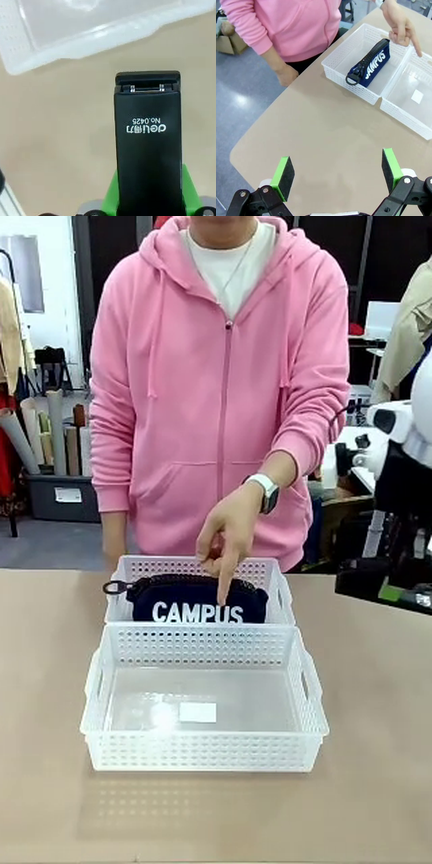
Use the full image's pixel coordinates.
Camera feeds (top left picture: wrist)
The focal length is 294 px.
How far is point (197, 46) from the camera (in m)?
0.354
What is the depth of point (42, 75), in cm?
34.0
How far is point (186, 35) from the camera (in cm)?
34.9
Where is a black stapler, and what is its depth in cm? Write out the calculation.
Location: (147, 144)
Endpoints: (117, 175), (182, 174)
Apparent size = sqrt((182 - 117)**2 + (175 - 174)**2) = 65 px
Real size ~ 2.5 cm
Distance from the camera = focal length * real size / apparent size = 294 * 2.5 / 65 = 11.3 cm
